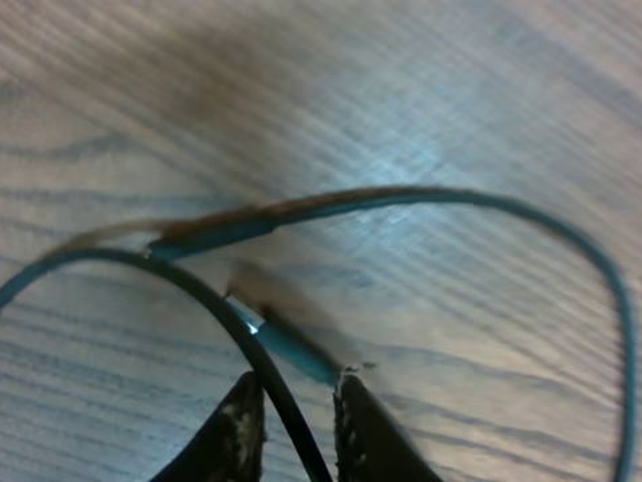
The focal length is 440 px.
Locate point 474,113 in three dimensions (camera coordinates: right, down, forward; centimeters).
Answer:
(4.7, -4.0, 13.6)

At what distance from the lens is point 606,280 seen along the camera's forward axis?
5.87 inches

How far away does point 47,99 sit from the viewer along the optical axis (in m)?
0.120

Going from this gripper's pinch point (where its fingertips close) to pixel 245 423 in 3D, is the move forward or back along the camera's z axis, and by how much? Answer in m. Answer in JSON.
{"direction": "back", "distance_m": 0.025}

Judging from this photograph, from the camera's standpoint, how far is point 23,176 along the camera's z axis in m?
0.122

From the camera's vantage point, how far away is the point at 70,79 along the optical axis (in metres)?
0.120

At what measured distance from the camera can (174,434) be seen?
137 mm

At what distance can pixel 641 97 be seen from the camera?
14.3cm

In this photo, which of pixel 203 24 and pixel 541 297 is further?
pixel 541 297

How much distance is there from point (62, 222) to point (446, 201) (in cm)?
11.7

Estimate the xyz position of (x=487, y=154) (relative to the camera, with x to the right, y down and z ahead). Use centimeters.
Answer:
(5.2, -2.7, 13.8)

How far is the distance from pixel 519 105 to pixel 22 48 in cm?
14.8

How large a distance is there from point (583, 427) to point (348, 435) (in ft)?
0.419

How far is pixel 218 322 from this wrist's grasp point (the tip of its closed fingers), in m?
0.048

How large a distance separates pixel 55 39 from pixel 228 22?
0.049 meters

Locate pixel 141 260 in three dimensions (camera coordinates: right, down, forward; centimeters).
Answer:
(-5.4, 0.6, 12.9)

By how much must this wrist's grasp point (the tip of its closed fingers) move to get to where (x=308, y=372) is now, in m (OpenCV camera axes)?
(0.001, 0.008, 0.045)

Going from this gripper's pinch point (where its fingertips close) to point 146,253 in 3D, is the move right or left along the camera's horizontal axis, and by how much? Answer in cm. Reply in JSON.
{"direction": "left", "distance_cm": 4.8}

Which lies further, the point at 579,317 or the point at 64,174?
the point at 579,317

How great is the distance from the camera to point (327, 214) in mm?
134

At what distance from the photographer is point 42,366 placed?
5.08 inches

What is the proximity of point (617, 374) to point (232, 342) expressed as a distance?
0.436 feet

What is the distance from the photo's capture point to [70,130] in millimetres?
122

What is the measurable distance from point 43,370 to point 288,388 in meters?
0.076
